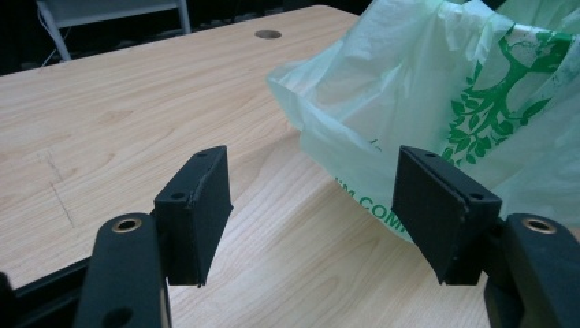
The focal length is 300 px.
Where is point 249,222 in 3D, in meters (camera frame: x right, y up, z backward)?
(-0.032, -0.046, -0.237)

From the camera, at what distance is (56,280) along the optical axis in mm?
63

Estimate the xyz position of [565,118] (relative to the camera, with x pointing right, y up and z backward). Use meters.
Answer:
(0.133, 0.022, -0.142)

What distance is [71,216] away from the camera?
23.0cm

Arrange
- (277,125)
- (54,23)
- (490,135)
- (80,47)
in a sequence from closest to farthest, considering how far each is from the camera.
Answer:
(490,135) → (277,125) → (54,23) → (80,47)

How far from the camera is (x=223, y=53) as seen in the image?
0.473 metres

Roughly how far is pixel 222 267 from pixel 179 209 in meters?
0.150

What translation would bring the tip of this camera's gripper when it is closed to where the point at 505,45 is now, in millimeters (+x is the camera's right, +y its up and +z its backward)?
(89, 62, -22)

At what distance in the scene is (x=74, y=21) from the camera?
159.2 cm

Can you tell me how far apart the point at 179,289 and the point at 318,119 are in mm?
141

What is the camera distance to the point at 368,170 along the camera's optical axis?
15.5cm

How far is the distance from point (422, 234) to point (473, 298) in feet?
0.539

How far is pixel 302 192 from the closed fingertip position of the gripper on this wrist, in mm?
152

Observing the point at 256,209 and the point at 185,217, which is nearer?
the point at 185,217

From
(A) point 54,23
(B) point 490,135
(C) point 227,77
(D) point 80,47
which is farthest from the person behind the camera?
(D) point 80,47

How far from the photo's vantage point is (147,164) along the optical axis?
0.277 m

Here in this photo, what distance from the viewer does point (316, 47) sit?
51.8 centimetres

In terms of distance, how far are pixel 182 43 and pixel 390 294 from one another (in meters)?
0.485

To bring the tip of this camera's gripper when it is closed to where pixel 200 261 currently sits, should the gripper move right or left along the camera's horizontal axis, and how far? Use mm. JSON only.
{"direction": "left", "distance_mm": 33}

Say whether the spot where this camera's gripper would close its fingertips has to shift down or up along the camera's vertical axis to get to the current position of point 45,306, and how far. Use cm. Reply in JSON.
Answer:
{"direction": "down", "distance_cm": 2.2}

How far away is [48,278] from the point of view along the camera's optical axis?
0.063 m

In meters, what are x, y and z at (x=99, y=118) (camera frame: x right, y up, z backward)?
(-0.211, 0.051, -0.327)

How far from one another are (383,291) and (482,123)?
124 millimetres

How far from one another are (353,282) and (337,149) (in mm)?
102

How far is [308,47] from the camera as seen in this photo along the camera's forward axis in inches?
20.31

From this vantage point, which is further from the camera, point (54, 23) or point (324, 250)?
point (54, 23)

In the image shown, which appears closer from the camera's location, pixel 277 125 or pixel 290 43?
pixel 277 125
